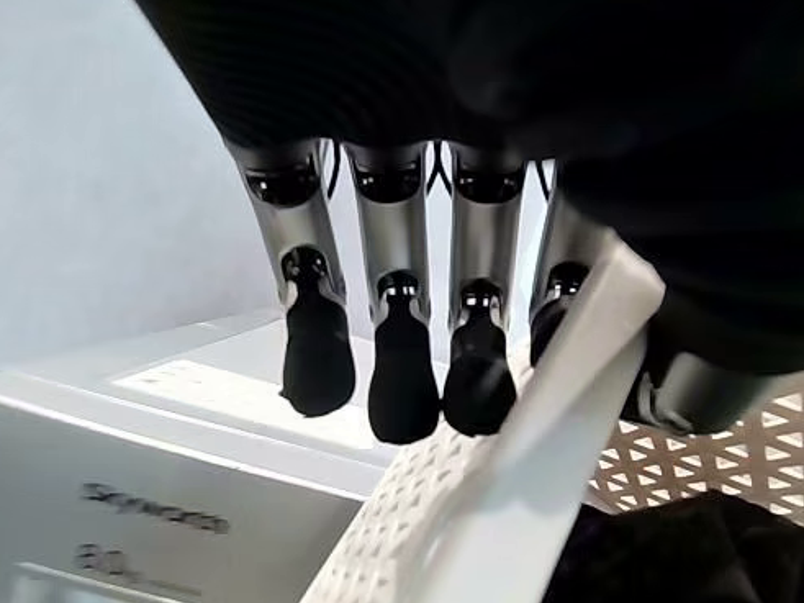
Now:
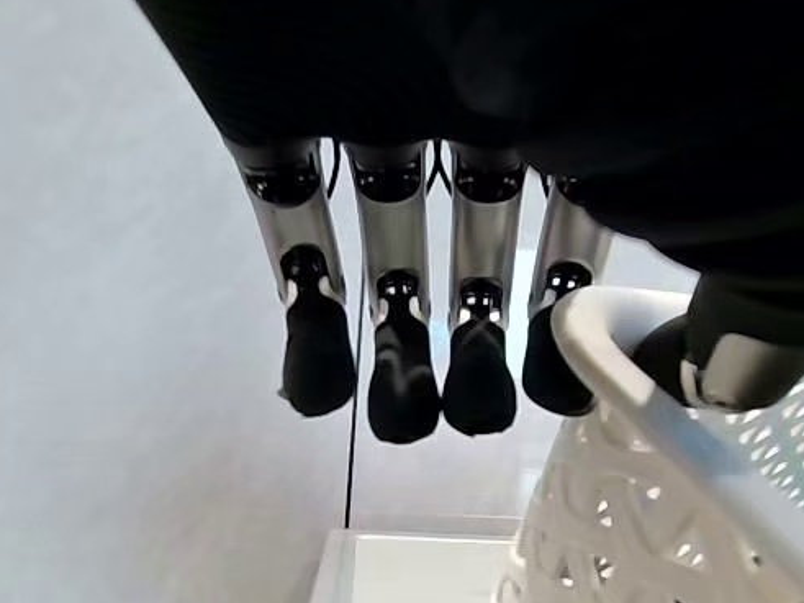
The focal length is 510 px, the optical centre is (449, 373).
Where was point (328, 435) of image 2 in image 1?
hidden
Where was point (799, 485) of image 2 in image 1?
hidden
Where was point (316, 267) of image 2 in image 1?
on the gripper
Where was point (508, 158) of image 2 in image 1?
on the gripper
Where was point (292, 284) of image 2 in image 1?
on the gripper
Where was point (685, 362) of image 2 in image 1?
on the gripper
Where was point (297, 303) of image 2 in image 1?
on the gripper
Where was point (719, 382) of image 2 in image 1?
on the gripper
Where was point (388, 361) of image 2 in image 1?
on the gripper
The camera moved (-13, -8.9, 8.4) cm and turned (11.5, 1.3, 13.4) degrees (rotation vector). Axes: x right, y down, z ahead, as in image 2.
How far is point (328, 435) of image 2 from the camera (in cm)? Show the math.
In image 1: hidden, so can't triangulate
Estimated depth ≈ 65.4 cm
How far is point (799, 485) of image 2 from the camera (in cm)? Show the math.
In image 1: hidden, so can't triangulate
Estimated depth ≈ 26.0 cm
